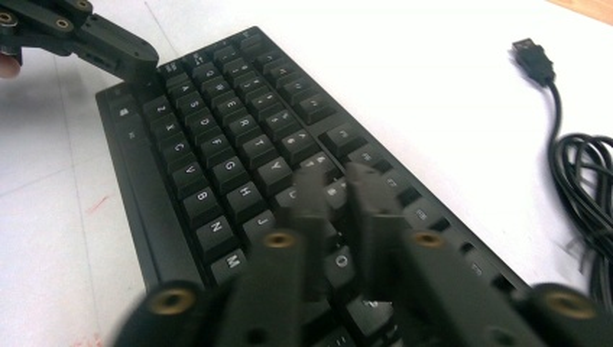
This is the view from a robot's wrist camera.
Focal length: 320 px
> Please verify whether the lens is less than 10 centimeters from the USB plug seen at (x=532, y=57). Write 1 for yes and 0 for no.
0
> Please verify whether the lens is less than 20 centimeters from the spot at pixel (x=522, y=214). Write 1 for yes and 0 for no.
1
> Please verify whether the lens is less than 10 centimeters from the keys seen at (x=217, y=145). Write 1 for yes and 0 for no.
0
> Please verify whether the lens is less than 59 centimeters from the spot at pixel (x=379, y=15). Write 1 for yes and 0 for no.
1
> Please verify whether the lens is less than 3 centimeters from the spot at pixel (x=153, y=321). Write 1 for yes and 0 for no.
0
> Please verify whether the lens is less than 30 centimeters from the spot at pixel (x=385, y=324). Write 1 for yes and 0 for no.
1
